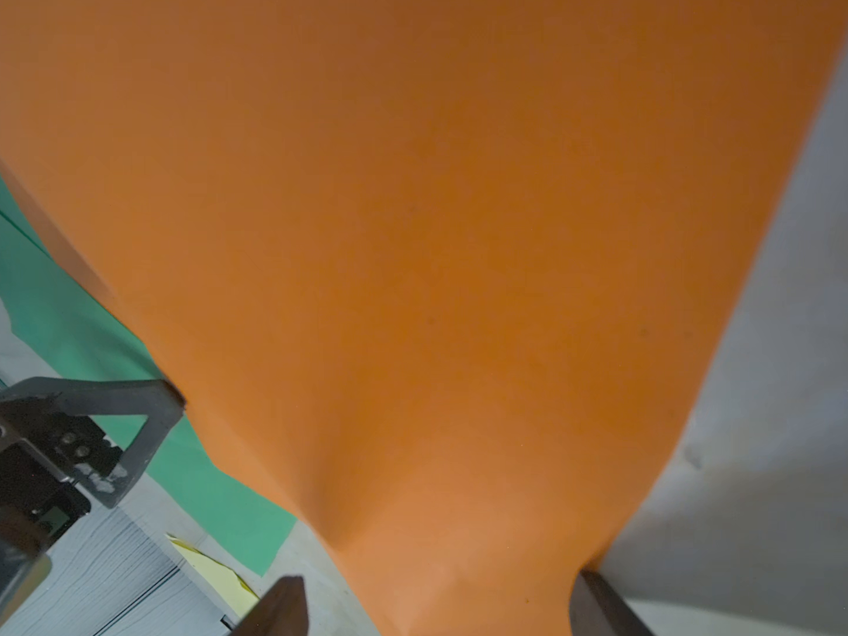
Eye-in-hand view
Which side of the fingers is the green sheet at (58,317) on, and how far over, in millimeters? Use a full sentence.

Measured sideways from the fingers, the position of the green sheet is 220 millimetres to the left.

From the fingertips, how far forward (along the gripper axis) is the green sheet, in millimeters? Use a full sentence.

The axial distance from the jaws to the green sheet is 144 millimetres.

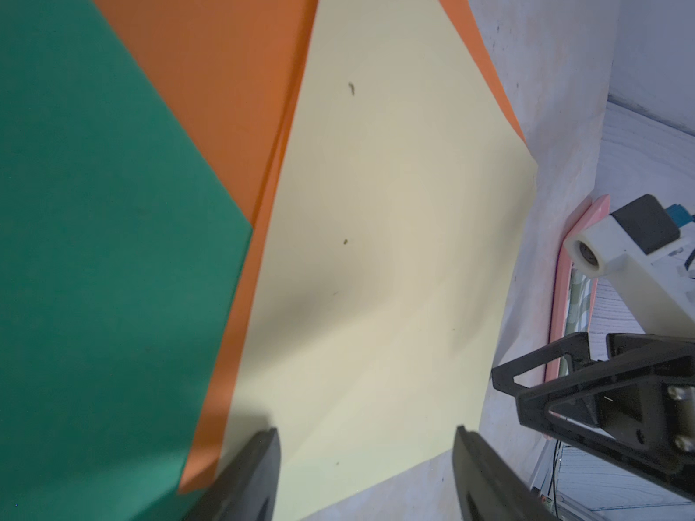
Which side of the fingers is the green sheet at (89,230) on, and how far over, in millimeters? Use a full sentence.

Measured sideways from the fingers, the position of the green sheet is 48 millimetres to the left.

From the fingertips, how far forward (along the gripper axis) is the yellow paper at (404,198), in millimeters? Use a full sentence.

The axial distance from the jaws to the yellow paper is 51 millimetres.

